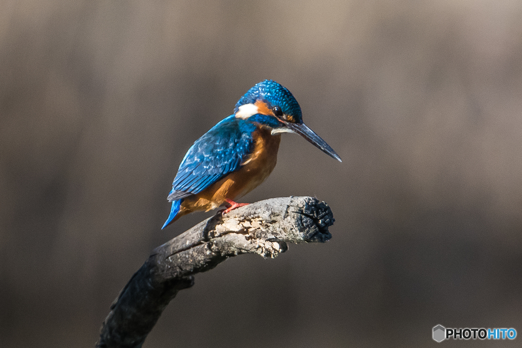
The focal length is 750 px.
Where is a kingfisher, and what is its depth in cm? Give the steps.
Position in the image: (238, 152)
Edge pixels: (161, 229), (296, 100)
Size in the image = √((296 − 161)² + (229 − 100)²) = 187 px
Actual size ≈ 11.0 cm
Distance = focal length × actual size / size in the image = 750 × 11.0 / 187 = 44.1 cm
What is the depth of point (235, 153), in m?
0.438
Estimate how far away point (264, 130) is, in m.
0.452
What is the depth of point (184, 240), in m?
0.443
